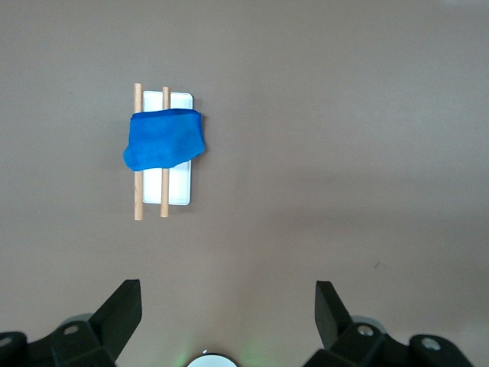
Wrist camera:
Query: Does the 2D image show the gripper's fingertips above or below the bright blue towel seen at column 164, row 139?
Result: below
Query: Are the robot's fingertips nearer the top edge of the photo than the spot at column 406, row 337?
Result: yes
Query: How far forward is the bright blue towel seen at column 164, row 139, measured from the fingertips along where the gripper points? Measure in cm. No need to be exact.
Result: 37 cm
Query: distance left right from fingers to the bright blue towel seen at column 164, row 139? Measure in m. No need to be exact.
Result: left: 0.14 m
